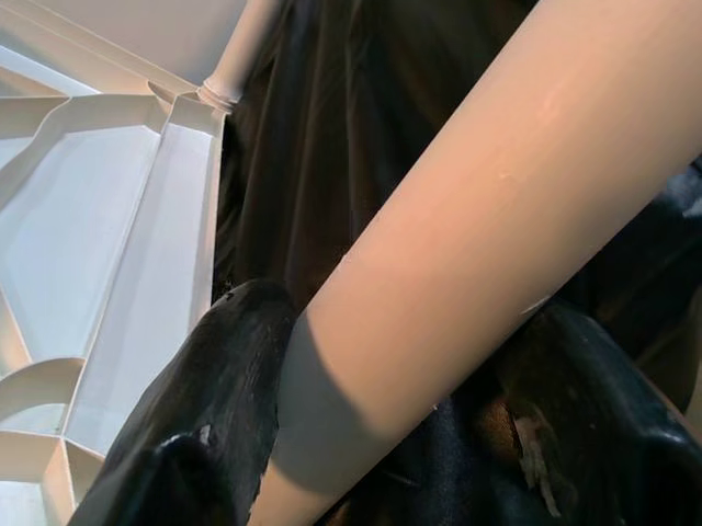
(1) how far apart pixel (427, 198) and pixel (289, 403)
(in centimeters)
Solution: 4.5
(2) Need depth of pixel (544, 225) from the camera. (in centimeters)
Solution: 6.5
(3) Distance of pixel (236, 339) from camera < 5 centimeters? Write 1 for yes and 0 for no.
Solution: 0
